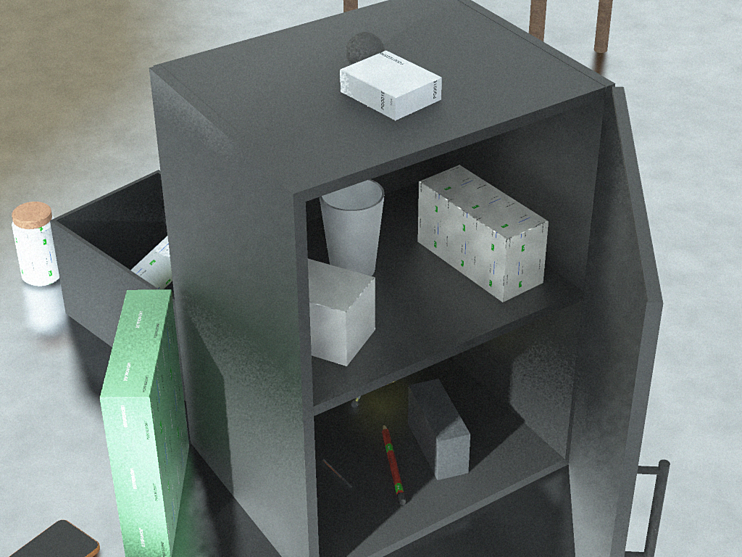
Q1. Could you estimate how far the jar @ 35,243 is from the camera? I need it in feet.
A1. 6.8 ft.

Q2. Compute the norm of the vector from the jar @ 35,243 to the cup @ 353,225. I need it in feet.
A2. 2.3 ft.

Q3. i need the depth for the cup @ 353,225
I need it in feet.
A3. 5.1 ft.

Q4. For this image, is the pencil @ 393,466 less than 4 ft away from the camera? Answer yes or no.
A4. No.

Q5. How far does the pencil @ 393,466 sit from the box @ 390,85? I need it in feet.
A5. 1.9 ft.

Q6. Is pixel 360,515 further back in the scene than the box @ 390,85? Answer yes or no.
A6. Yes.

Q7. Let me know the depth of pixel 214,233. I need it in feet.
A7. 4.9 ft.

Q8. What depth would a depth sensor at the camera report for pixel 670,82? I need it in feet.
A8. 8.7 ft.

